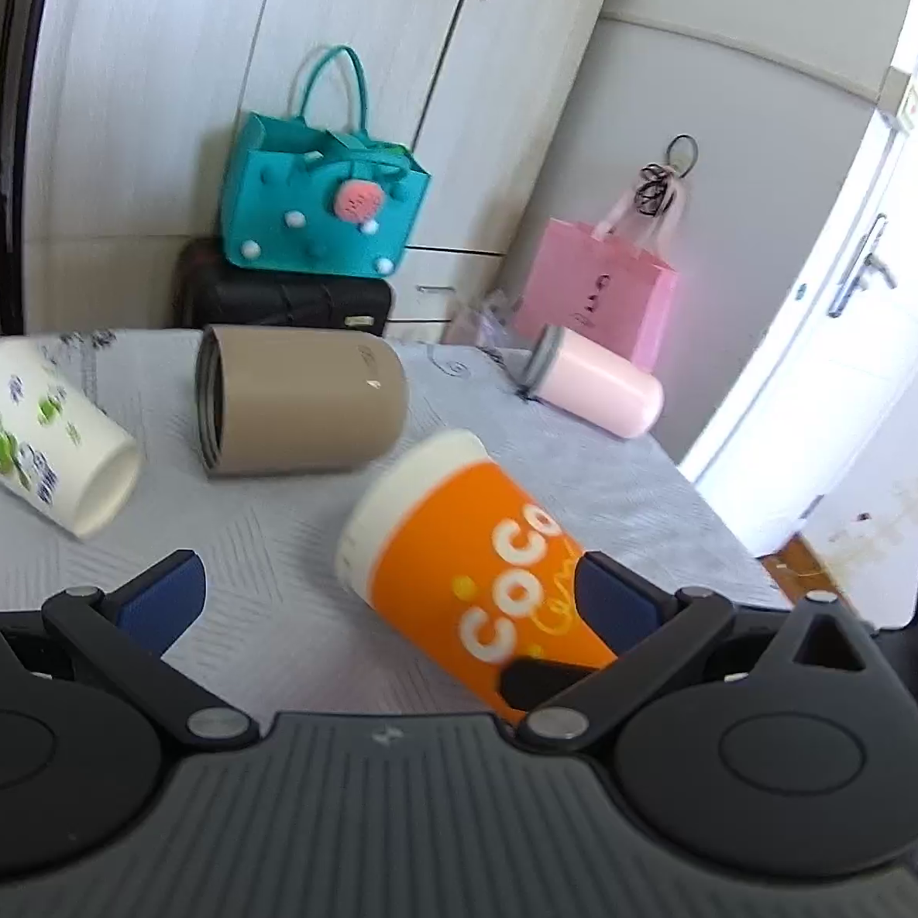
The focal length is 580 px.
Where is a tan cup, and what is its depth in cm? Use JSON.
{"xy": [300, 412], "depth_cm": 27.7}
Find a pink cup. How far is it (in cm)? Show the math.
Pixel: (598, 393)
Edges: (580, 416), (611, 350)
Size in pixels = √((611 - 580)² + (416 - 350)²) = 73 px
Physical size ≈ 6.0 cm
Depth = focal length × physical size / size in pixels = 580 × 6.0 / 73 = 47.7 cm
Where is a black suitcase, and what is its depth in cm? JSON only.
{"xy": [284, 304], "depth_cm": 86.5}
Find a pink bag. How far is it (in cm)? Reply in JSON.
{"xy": [594, 292], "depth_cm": 102.4}
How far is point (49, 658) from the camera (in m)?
0.08
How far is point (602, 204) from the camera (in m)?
1.08
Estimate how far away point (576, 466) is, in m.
0.42
